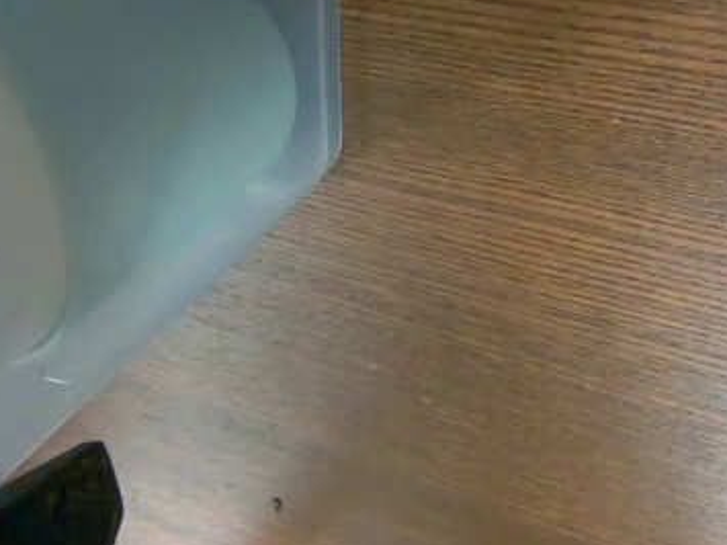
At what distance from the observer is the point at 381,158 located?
0.186 metres

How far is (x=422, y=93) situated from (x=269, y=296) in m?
0.090

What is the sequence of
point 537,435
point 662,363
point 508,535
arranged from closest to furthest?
point 662,363
point 537,435
point 508,535

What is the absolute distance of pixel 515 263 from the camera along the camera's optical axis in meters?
0.181

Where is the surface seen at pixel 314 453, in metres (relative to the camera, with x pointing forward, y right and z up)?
(0.251, -0.017, -0.066)

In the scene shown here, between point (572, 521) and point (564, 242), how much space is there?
0.320 ft

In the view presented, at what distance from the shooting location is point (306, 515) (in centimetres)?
26.9

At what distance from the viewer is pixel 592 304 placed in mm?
176

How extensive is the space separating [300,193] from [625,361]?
0.105 meters

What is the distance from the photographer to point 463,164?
0.175m

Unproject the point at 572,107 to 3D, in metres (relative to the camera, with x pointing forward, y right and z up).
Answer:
(0.156, 0.051, 0.040)

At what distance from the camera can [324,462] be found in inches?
9.88

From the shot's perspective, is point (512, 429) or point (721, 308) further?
point (512, 429)

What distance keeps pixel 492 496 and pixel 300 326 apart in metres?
0.086

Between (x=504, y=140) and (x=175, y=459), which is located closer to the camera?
(x=504, y=140)

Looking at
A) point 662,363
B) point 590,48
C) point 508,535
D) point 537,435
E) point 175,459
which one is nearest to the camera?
point 590,48

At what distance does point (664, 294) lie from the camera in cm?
16.6

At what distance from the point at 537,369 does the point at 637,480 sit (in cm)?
4.6

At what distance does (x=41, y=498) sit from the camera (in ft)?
0.282

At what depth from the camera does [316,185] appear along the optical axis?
0.647 feet

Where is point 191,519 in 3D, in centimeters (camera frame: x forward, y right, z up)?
(30.5, -7.3, -10.7)

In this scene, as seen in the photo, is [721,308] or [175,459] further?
[175,459]
